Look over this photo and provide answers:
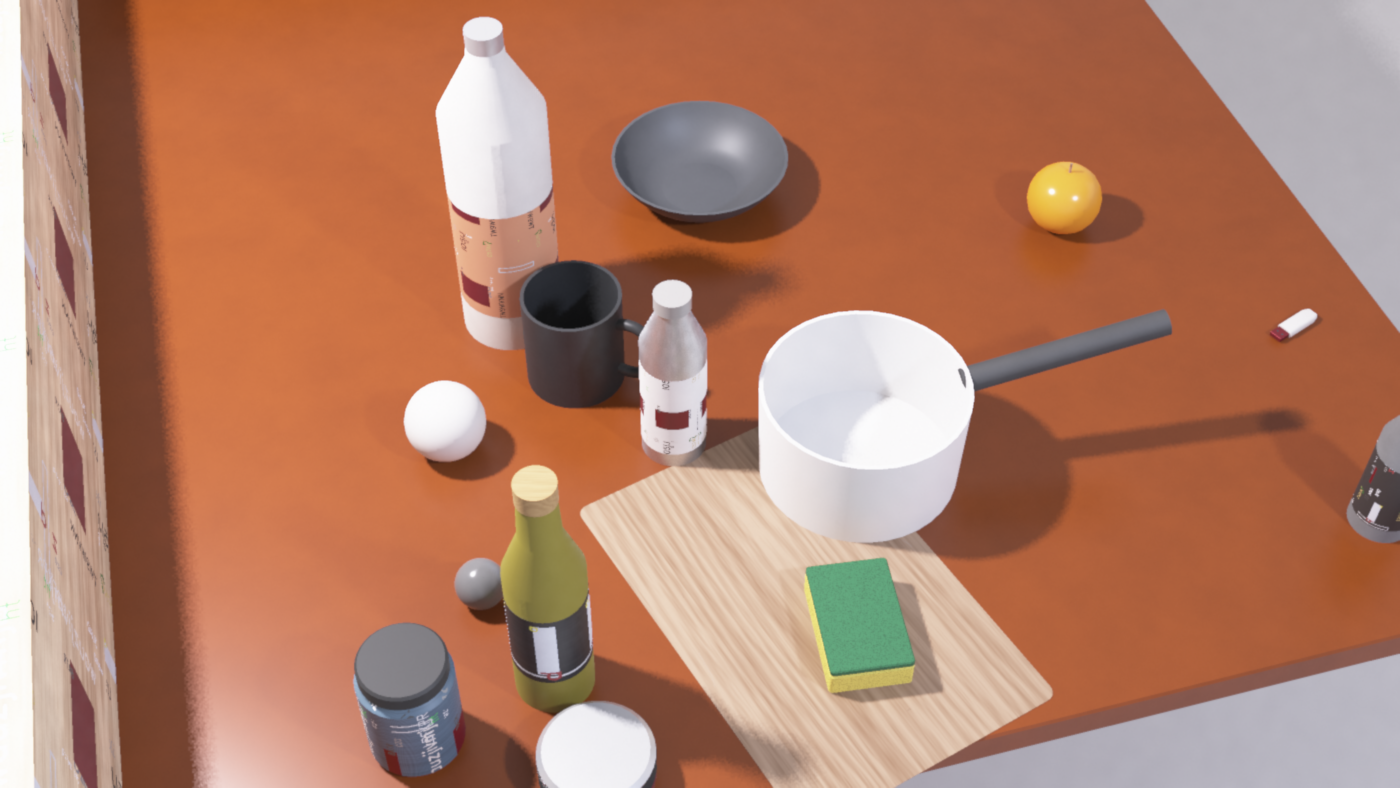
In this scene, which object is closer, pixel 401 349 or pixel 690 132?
pixel 401 349

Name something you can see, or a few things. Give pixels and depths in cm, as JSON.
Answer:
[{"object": "jar", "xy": [409, 699], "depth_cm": 116.7}, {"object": "bottle", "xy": [673, 378], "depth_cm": 135.7}]

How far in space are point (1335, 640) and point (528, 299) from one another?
27.58 inches

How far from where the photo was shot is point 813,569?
133.0 centimetres

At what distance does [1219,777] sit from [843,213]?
1033mm

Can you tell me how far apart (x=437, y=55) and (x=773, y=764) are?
90.5 centimetres

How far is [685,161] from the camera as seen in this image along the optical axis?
1.69m

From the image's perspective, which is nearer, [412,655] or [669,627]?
[412,655]

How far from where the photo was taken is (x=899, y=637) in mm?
1288

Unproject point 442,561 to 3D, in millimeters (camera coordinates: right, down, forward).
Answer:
(-204, 133, 1371)

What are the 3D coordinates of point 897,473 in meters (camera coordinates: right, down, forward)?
(0.151, 0.061, 1.319)

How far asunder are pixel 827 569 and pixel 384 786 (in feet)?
1.21

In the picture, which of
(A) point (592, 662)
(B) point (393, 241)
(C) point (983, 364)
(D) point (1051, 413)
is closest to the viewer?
(A) point (592, 662)

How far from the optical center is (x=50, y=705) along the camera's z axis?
1059 mm

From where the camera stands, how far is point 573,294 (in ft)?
4.90

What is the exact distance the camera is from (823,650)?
50.77 inches

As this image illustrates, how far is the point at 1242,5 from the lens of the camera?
3.37 metres

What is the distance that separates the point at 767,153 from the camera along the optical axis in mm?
1670
